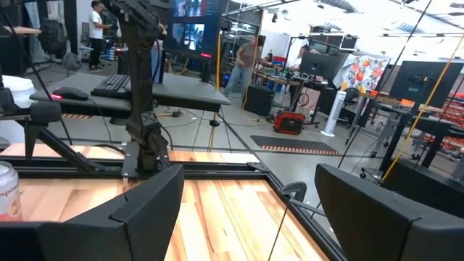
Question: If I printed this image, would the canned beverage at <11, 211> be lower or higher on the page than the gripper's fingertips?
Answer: lower

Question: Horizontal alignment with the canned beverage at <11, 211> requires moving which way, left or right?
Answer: left

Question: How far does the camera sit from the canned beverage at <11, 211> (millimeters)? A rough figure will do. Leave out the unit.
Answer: 354

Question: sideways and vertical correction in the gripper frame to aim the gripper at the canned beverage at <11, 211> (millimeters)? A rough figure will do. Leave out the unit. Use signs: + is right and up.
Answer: [-342, -180]

